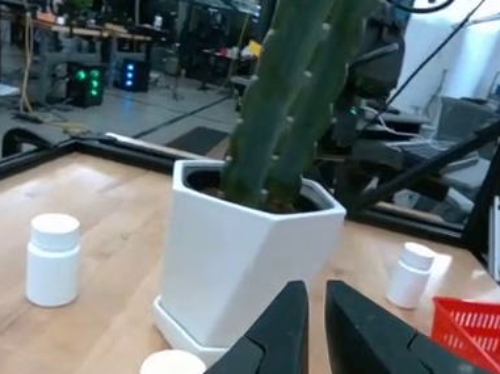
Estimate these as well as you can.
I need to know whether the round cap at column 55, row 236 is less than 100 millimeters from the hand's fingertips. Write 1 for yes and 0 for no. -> 0
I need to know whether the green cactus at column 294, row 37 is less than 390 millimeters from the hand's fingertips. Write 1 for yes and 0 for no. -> 1
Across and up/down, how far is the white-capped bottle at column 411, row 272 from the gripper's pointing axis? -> right: 147 millimeters, then down: 168 millimeters
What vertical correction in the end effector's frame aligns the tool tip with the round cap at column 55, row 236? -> down: 72 millimeters
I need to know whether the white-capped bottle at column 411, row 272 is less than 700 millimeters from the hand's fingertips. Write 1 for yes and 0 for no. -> 1
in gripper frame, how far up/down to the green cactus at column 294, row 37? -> up: 73 millimeters
